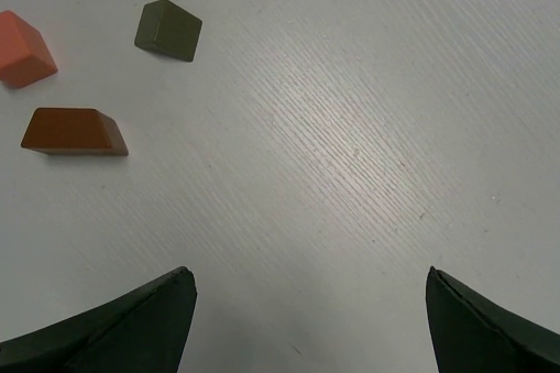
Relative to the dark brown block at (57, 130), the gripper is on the right.
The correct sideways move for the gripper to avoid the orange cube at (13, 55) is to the right.
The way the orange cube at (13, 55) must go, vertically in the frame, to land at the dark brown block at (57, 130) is down.
